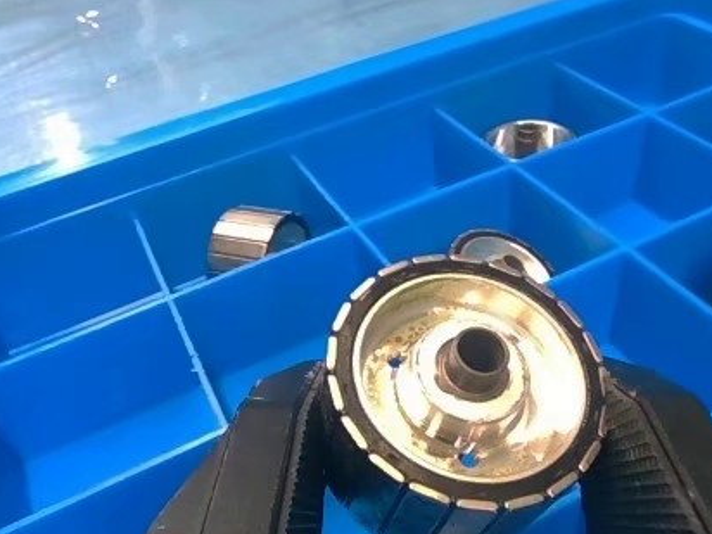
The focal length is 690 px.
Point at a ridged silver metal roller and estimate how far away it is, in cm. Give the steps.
Location: (469, 381)
Opposite edges: (329, 406), (602, 406)
Apparent size = 602 − 329 = 273 px
Real size ≈ 3.3 cm
Depth = focal length × real size ÷ apparent size = 690 × 3.3 ÷ 273 = 8.3 cm
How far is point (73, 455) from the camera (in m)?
0.18
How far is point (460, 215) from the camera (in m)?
0.21
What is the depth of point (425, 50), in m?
0.23
